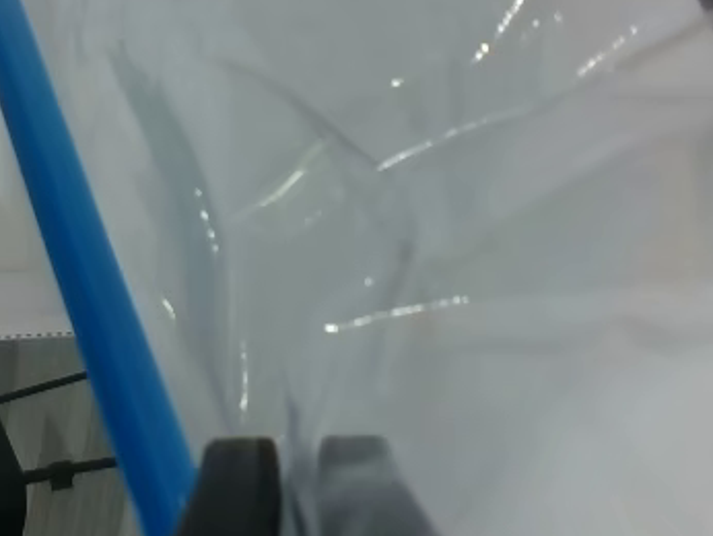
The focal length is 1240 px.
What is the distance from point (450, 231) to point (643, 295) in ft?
0.20

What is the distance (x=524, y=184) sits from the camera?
32.4cm

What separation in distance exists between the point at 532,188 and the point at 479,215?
1.8 cm

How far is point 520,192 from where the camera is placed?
324 mm

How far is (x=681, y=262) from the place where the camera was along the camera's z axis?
0.29 metres

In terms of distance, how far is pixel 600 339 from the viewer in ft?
0.98

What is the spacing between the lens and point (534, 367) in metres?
0.31

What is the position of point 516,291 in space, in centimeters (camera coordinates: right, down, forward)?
(4.0, 0.6, 32.0)

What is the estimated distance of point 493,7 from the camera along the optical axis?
337mm

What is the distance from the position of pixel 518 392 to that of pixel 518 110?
0.07 metres

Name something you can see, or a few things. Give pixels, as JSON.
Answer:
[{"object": "strip", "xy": [42, 163]}]

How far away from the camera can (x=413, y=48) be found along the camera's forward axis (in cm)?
35.4

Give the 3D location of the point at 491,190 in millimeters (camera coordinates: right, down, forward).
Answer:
(35, -20, 331)

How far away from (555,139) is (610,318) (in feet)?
0.16

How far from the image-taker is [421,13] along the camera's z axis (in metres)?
0.35
